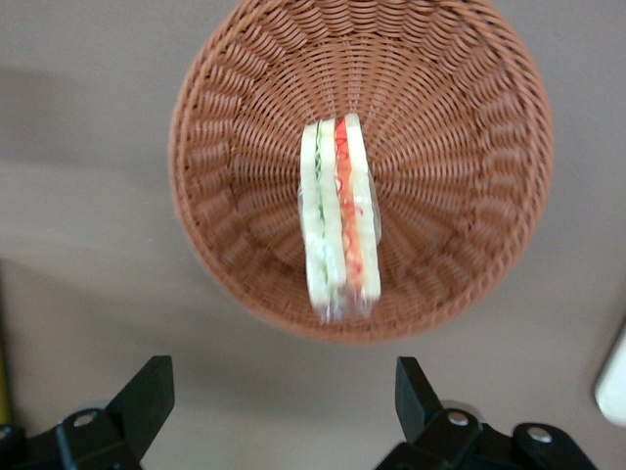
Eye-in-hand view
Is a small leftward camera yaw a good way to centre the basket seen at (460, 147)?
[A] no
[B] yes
A
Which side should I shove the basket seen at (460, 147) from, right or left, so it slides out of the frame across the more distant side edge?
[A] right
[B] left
A
